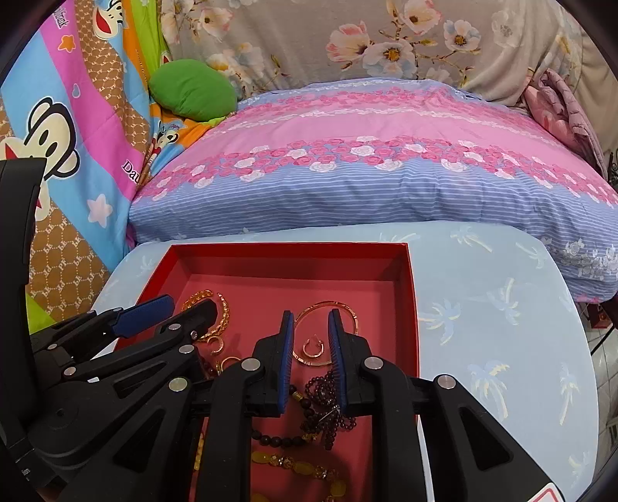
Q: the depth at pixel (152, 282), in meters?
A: 0.207 meters
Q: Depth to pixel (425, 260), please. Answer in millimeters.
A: 223 millimeters
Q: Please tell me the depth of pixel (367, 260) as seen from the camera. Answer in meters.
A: 0.200 meters
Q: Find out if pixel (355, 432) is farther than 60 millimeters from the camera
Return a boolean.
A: true
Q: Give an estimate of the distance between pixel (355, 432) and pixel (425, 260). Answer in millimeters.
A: 172 millimeters
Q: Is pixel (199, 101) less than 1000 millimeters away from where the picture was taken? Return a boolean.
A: true
